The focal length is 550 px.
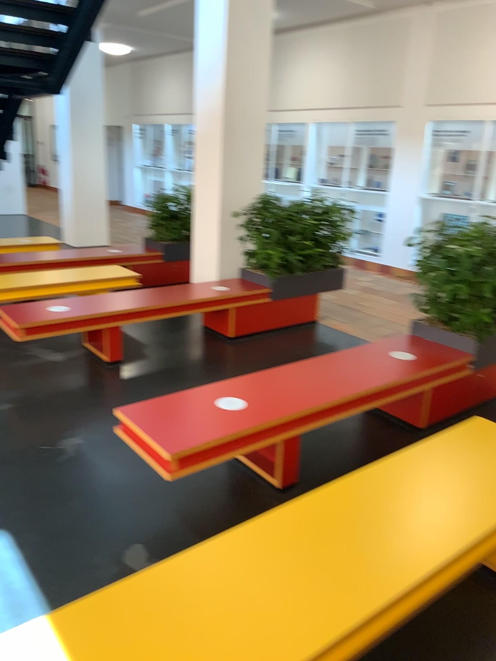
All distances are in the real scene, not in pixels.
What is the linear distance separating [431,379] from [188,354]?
196 centimetres

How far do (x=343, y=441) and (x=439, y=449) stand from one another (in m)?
0.94

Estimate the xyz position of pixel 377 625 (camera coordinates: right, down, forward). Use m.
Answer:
(0.36, 0.82, 1.50)

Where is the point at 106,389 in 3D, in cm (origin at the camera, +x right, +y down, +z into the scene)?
(-98, 46, 383)

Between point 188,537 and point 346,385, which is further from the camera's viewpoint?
point 346,385

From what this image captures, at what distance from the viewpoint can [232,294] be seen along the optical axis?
4.82 m

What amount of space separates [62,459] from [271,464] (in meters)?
1.11

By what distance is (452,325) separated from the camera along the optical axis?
3654 millimetres

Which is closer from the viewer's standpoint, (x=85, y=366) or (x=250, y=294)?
(x=85, y=366)

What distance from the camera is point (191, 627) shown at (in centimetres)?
140

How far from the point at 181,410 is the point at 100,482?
0.58 metres

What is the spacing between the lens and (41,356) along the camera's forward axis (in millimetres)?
4371

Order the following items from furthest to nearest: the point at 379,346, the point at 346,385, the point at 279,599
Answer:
the point at 379,346
the point at 346,385
the point at 279,599

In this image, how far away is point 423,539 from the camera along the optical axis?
177 cm

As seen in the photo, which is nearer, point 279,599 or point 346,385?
point 279,599

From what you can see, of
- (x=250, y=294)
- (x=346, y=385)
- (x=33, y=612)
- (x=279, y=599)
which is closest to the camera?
(x=279, y=599)

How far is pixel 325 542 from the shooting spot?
1.75 m

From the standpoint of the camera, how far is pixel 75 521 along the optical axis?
2.44 metres

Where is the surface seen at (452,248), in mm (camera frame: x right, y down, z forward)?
(1264, -465, 3387)

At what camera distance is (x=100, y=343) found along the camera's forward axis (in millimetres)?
4277

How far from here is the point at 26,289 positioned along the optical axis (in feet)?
15.7

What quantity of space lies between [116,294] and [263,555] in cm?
328

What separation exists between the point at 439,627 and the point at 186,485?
4.22 feet
